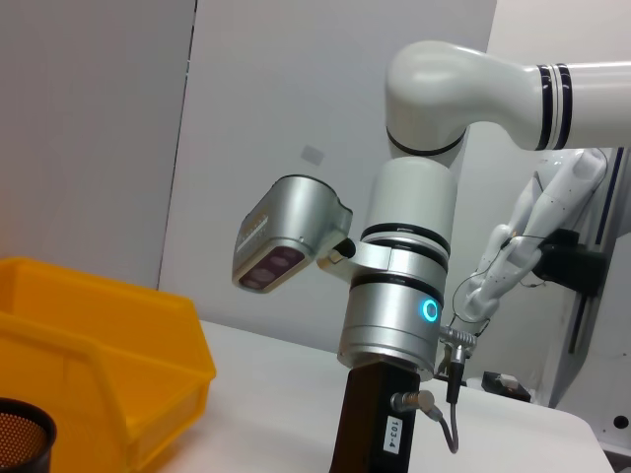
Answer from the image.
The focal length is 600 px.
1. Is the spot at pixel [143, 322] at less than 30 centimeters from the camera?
No.
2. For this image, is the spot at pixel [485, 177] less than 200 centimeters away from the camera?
No.
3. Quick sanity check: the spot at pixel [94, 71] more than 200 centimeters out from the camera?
No.
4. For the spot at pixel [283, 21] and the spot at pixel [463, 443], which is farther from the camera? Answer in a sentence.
Between the spot at pixel [283, 21] and the spot at pixel [463, 443], the one lying at greater depth is the spot at pixel [283, 21].
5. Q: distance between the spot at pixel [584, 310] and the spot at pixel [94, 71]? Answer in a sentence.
Between the spot at pixel [584, 310] and the spot at pixel [94, 71], the distance is 180.0 centimeters.
